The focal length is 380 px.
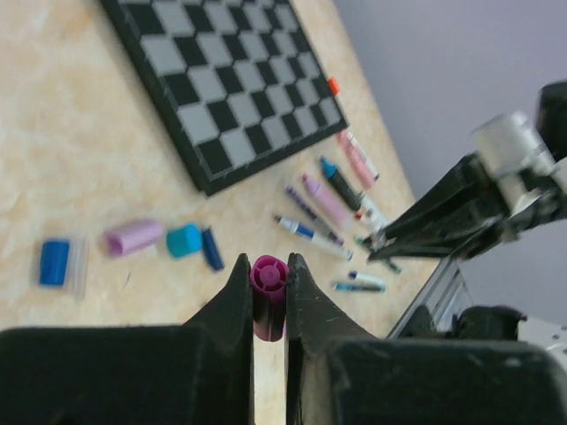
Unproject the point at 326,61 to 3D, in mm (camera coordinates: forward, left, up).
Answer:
(641, -71, 253)

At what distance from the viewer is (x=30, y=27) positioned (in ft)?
0.96

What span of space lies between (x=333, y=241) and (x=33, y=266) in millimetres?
346

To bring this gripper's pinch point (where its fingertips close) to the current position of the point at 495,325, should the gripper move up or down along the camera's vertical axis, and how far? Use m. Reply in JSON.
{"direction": "down", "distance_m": 0.117}

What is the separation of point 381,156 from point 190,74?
1.369 ft

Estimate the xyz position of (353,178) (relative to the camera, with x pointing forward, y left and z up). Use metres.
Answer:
(0.595, -0.107, 0.053)

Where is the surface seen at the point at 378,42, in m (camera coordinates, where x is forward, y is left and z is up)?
(0.769, -0.190, 0.340)

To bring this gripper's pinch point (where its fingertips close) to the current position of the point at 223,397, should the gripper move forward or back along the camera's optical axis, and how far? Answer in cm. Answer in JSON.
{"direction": "back", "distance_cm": 9.6}

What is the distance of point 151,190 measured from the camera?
0.33m

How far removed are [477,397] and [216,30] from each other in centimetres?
45.7

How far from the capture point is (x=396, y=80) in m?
0.77

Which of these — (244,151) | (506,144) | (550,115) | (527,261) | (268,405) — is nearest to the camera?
(506,144)

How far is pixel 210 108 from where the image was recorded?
0.38 m

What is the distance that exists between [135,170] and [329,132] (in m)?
0.30

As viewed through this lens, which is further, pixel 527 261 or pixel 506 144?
pixel 527 261

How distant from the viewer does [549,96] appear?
12.24 inches

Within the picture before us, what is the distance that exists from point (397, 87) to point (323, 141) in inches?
12.14

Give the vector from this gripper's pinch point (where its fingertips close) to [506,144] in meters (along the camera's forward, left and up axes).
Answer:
(0.113, -0.155, 0.065)

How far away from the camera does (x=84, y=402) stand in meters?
0.03

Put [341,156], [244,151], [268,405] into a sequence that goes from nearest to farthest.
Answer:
[268,405] < [244,151] < [341,156]

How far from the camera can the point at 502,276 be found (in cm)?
76.7

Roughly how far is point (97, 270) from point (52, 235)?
0.04 m

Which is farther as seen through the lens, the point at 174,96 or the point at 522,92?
the point at 522,92

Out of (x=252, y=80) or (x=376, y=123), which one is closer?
(x=252, y=80)

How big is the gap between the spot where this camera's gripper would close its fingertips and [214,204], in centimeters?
24.3

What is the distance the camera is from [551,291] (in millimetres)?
725

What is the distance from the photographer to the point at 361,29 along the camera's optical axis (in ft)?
2.56
